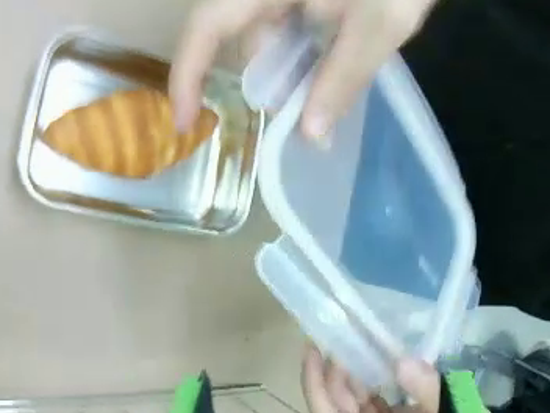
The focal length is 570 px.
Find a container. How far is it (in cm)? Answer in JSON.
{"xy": [202, 194], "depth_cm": 49.5}
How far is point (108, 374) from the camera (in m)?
0.45
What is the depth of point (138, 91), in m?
0.42
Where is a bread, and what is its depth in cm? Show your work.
Location: (122, 135)
Edges: (115, 93), (149, 175)
Span in the image = sqrt((149 - 115)^2 + (175 - 93)^2) = 89 px
Real span ≈ 6.9 cm
Distance = focal length * real span / span in the image = 570 * 6.9 / 89 = 44.2 cm
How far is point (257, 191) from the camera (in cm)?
52.9
